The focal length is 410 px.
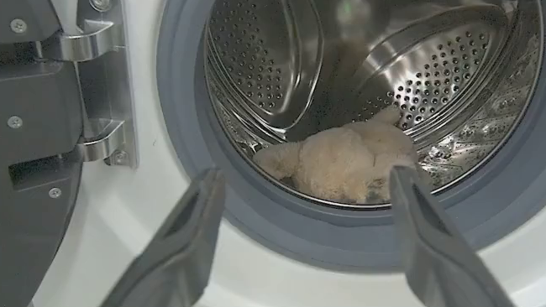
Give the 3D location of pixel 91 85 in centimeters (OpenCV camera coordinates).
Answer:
(-13.2, -5.0, 31.5)

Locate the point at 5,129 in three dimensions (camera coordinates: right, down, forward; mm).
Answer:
(-159, -14, 258)

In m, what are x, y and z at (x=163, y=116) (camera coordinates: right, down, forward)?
(-0.086, -0.029, 0.333)

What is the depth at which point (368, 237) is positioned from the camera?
396 millimetres

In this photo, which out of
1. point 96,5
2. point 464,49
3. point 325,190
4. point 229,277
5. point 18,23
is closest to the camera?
point 18,23

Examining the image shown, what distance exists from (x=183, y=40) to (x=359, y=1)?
0.416 m

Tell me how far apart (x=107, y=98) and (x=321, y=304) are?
0.274 metres

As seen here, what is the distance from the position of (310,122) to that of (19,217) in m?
0.501

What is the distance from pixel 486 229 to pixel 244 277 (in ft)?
0.756

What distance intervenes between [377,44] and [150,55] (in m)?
0.449

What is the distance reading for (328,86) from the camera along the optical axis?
27.58 inches

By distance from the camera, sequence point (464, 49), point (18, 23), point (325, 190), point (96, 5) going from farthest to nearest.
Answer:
point (464, 49), point (325, 190), point (96, 5), point (18, 23)

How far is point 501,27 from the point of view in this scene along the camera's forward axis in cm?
62.0

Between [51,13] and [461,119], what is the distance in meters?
0.615

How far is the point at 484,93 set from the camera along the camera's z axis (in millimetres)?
653

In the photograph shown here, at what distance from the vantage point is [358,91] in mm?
697

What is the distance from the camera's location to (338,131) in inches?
21.44

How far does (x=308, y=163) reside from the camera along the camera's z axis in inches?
20.91

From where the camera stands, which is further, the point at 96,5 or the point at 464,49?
the point at 464,49

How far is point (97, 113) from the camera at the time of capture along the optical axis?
12.84 inches

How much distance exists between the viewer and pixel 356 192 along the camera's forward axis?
48.4 cm

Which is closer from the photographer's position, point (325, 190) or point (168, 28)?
point (168, 28)

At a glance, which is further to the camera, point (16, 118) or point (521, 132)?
point (521, 132)
